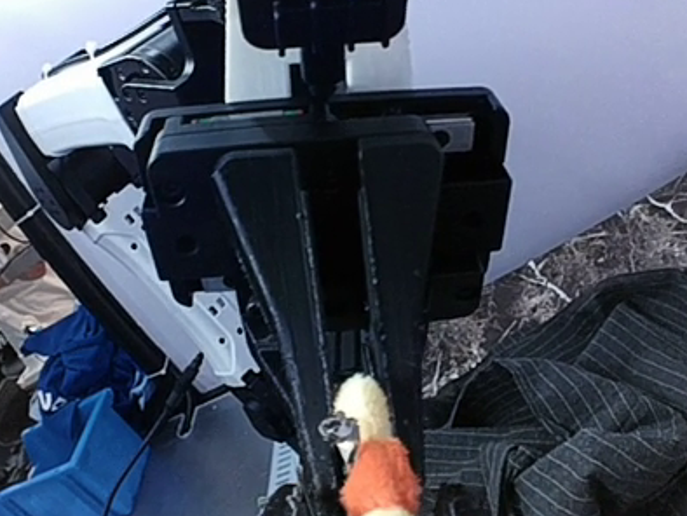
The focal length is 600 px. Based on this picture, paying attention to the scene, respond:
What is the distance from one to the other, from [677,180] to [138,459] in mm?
790

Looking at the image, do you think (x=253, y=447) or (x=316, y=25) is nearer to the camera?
(x=316, y=25)

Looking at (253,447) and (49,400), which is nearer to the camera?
(253,447)

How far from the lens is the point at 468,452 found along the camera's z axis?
42.5 centimetres

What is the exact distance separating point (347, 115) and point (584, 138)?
557mm

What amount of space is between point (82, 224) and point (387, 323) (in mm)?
402

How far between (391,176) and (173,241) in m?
0.07

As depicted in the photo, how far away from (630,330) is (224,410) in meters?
0.55

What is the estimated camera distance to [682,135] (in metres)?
0.63

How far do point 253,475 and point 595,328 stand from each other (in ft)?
1.33

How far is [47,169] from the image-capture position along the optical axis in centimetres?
42.7

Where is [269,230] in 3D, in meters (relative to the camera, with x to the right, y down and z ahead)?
(-0.017, -0.006, 0.135)

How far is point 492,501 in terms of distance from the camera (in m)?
0.37

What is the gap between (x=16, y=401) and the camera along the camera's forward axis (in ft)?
10.94

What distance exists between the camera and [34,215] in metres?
0.70

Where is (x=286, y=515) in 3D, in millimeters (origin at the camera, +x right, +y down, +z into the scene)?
(-9, 39, 84)

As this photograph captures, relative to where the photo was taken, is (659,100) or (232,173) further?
(659,100)

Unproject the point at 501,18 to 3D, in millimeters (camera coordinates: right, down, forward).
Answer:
(168, -255, 587)

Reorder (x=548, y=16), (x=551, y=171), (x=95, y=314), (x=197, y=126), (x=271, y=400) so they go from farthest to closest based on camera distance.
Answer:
(x=95, y=314), (x=551, y=171), (x=548, y=16), (x=271, y=400), (x=197, y=126)

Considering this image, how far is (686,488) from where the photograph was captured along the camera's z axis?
31.9cm

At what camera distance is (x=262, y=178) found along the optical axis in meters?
0.14

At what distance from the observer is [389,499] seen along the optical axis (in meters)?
0.09

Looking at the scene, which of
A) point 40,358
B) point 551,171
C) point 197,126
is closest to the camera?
point 197,126
